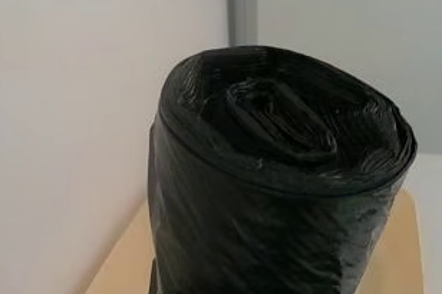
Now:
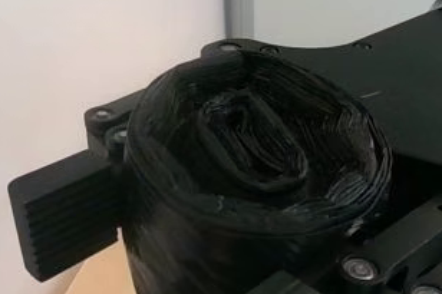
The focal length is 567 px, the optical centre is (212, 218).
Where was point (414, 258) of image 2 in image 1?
moved
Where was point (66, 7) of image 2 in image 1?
[80, 37]
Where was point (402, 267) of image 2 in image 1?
moved
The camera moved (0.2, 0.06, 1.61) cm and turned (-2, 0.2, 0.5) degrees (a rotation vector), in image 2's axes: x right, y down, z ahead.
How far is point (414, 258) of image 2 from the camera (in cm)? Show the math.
Match in image 1: it moved, so can't triangulate
Depth by eye ≈ 8.1 cm
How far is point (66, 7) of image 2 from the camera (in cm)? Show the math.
Match in image 1: (80, 37)
Lens distortion: small
Corrected for the turn = (80, 37) rotated by (2, -0.2, -0.5) degrees = (75, 16)
Shift in x = 75 − 66 = 9 px, too small to triangulate
Depth by eye ≈ 39.3 cm
